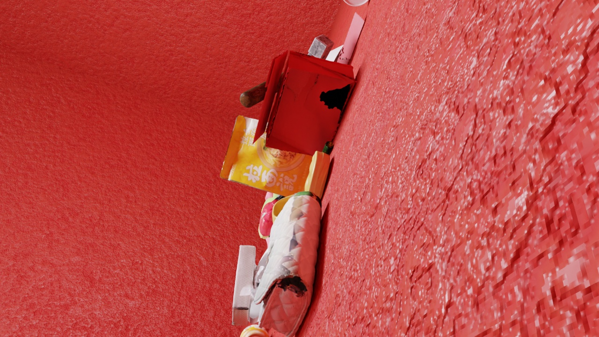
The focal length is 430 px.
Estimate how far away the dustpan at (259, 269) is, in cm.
105.2
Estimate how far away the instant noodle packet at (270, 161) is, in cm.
104.7
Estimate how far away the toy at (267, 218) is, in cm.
108.6
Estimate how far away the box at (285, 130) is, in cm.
77.3
